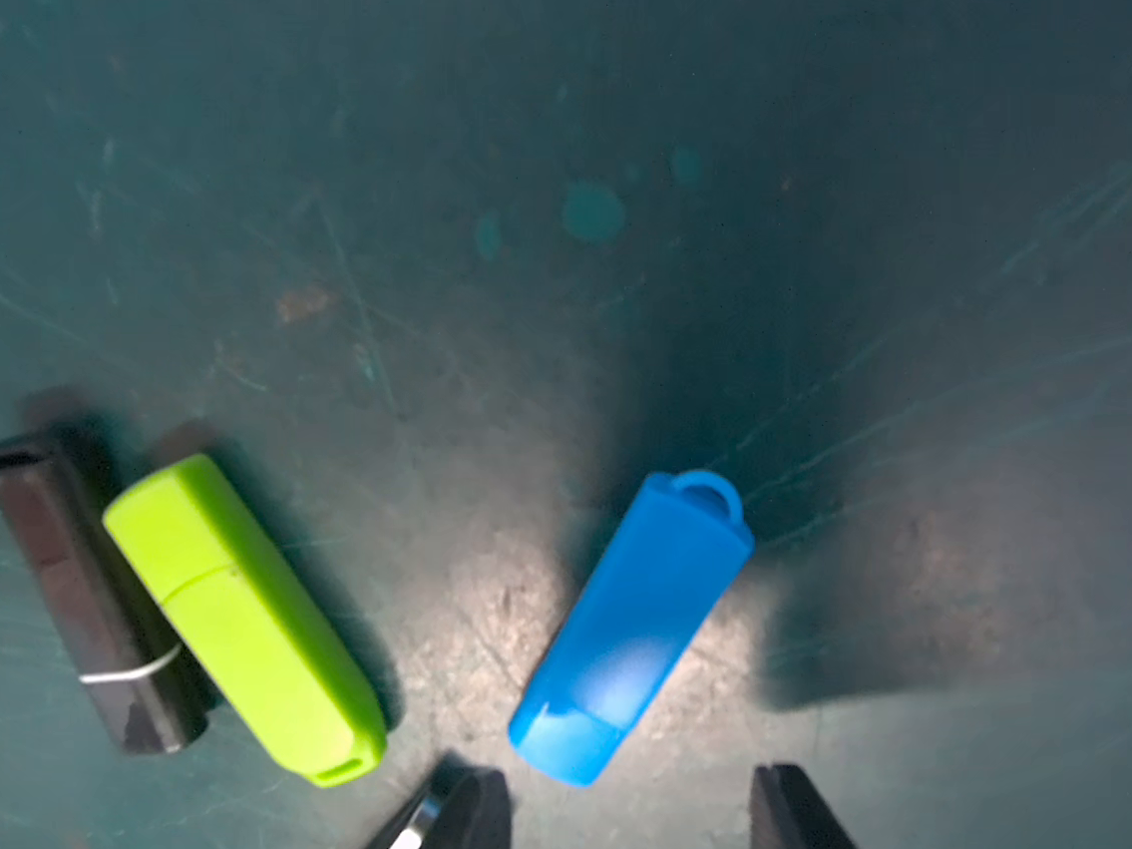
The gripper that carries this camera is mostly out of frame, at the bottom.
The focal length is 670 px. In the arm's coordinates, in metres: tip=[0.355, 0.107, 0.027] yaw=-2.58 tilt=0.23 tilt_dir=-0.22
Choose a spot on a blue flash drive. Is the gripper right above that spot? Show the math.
Blue flash drive: at (629, 628)
Where the gripper would land: (630, 759)
Gap right in the picture ≈ -0.001 m
Gap up in the picture ≈ 0.023 m
Picture right, in the arm's axes = (cos(yaw), sin(yaw)) = (cos(-2.58), sin(-2.58)) = (-0.846, -0.533)
Picture up, in the arm's axes = (-sin(yaw), cos(yaw)) = (0.533, -0.846)
Move = gap right * picture right + gap up * picture up = -0.001 * (-0.846, -0.533) + 0.023 * (0.533, -0.846) = (0.013, -0.019) m
Goal = tip + move = (0.355, 0.107) + (0.013, -0.019) = (0.368, 0.088) m
Length of the move = sqrt(0.013^2 + (-0.019)^2) = 0.023 m
Lined up (within 0.02 m)? 0.023 >= 0.02, so no
